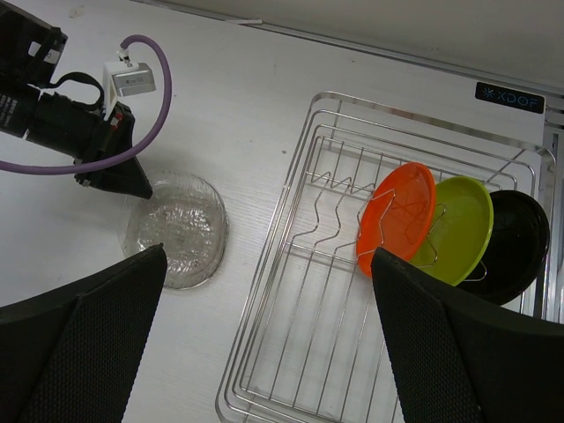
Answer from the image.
Moving the orange plate at (402, 203) toward the black plate at (517, 247): is that a move to the left or to the right in this view?

right

Along the horizontal axis of the image, is the dish rack at (308, 361) left or right of the black plate at (517, 247)?

left

Left or right in the image: which way should the green plate at (459, 238) be moved to line up with the gripper?

left

The orange plate at (402, 203) doesn't move. Which direction in the frame, up or down, does the dish rack at (308, 361) have to travel to reach it?

up

To drag the black plate at (517, 247) across to the dish rack at (308, 361), does it go up or down in the image?

down

